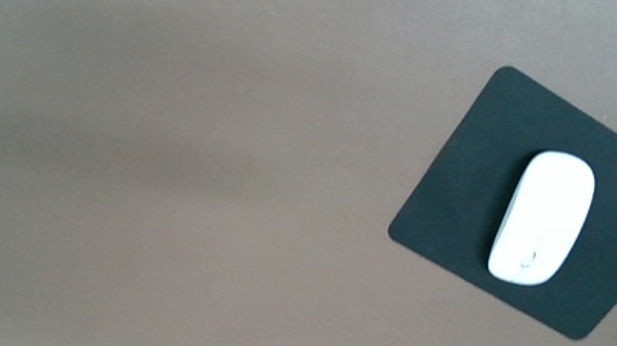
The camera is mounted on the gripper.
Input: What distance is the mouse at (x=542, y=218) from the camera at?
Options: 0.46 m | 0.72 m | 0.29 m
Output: 0.46 m
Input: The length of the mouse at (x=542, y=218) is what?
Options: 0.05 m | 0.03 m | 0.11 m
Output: 0.11 m
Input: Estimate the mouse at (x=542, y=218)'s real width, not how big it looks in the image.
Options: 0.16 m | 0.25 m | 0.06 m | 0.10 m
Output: 0.06 m
